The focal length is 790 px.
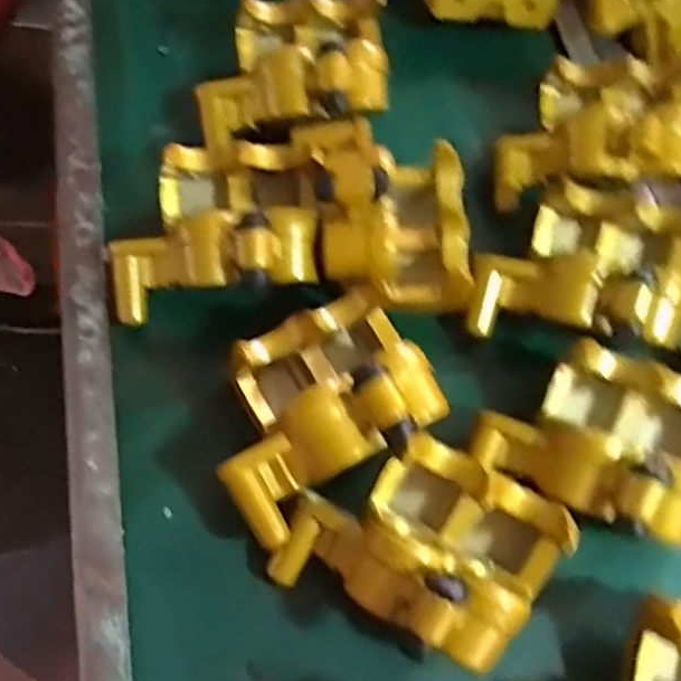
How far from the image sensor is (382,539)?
29.5 centimetres

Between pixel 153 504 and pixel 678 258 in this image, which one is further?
pixel 678 258

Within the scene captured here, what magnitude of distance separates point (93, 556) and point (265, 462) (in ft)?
0.268

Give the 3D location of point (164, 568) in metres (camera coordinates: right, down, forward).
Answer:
(-0.072, 0.093, 0.314)

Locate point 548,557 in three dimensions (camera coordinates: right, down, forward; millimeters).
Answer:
(81, 85, 314)

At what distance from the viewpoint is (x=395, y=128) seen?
50.1 cm

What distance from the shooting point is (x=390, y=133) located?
50.3cm

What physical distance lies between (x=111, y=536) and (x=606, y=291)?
235 millimetres

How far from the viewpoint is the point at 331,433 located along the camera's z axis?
0.300 metres

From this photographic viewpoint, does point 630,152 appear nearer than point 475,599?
No

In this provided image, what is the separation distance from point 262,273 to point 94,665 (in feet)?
0.562

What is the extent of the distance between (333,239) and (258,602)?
15.7 centimetres

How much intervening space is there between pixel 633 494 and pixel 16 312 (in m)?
0.889

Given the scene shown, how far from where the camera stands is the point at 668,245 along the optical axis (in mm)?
397

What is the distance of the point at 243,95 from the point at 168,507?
20.9 centimetres

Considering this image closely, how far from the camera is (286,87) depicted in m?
0.394

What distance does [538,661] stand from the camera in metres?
0.319

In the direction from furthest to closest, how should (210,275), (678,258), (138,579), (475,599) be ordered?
(678,258) > (210,275) > (138,579) > (475,599)

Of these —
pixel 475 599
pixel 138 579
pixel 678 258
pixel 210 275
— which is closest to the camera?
pixel 475 599

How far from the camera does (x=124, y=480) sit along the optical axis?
0.324m

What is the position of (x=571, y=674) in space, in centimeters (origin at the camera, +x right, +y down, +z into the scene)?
(9.3, 13.5, 32.0)

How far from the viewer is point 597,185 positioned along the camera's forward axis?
0.390 m

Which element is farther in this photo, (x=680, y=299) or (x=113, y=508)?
(x=680, y=299)
